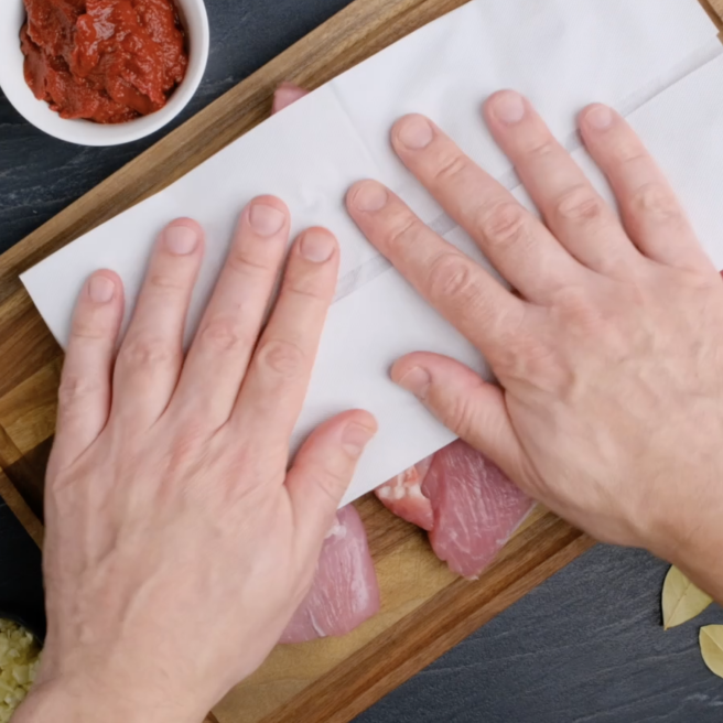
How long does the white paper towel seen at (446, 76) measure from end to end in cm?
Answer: I'd put the white paper towel seen at (446, 76) at 26.5 cm.
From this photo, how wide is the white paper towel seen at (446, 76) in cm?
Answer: I'd say 12.7 cm.
